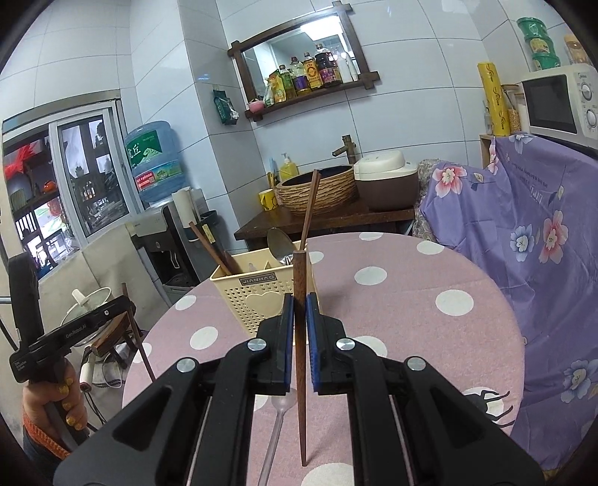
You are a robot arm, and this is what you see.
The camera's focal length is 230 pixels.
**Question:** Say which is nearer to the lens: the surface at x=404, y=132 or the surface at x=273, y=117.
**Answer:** That would be the surface at x=404, y=132.

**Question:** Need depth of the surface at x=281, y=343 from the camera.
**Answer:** About 7.7 cm from the camera.

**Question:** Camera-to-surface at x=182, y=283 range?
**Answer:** 106.7 cm from the camera.

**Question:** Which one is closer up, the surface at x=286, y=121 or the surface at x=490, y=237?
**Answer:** The surface at x=490, y=237, by the look of it.

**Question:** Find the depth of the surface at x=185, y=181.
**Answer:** Depth: 105.3 cm.

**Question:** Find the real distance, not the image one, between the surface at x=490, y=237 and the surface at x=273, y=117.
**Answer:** I'd say 122.2 cm.

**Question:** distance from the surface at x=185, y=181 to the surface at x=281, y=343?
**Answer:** Best guess: 118.6 cm.

